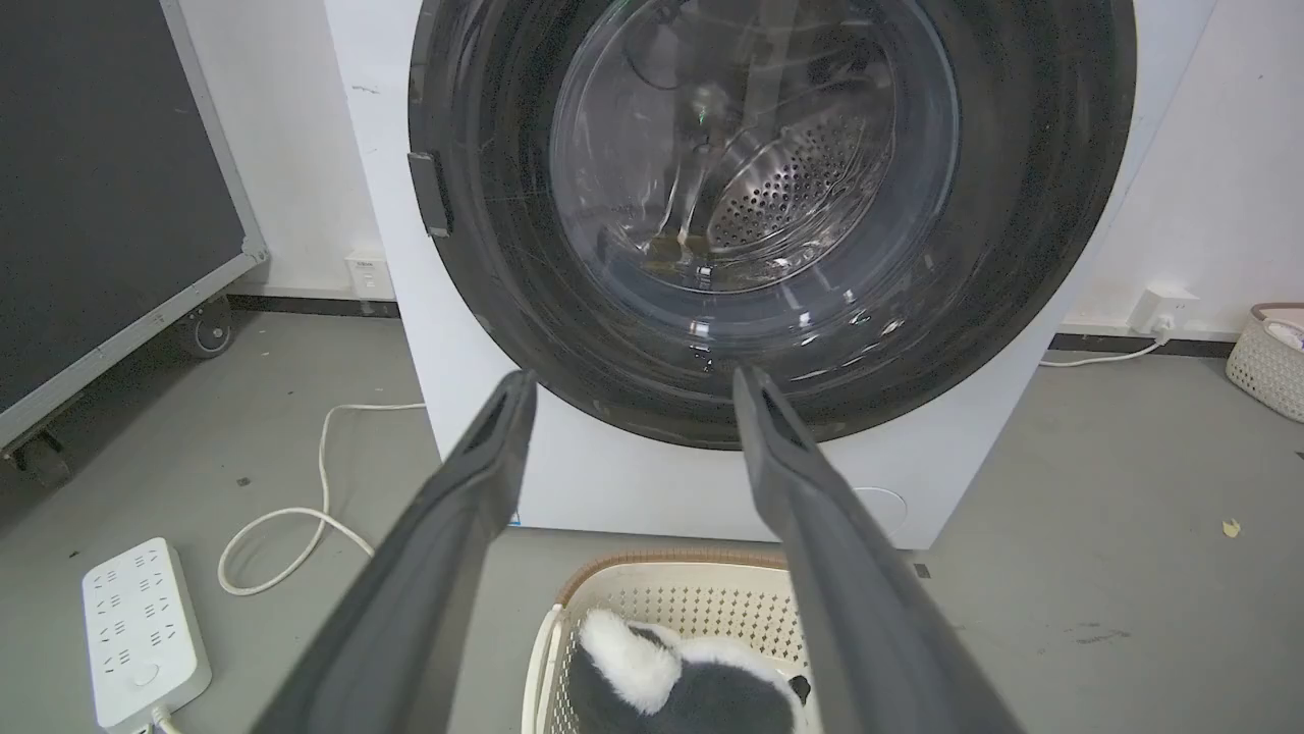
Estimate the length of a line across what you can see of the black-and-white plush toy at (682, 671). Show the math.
Real size ≈ 18.0 cm
Edges: (569, 671), (778, 671)
Size in the image = 778 − 569 = 209 px
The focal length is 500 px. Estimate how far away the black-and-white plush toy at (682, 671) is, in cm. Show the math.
Depth = focal length × real size / size in the image = 500 × 18.0 / 209 = 43.1 cm
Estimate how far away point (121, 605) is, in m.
0.55
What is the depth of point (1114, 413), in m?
0.88
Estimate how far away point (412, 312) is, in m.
0.46
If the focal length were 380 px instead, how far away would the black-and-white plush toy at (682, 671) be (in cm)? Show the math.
Depth = focal length × real size / size in the image = 380 × 18.0 / 209 = 32.7 cm
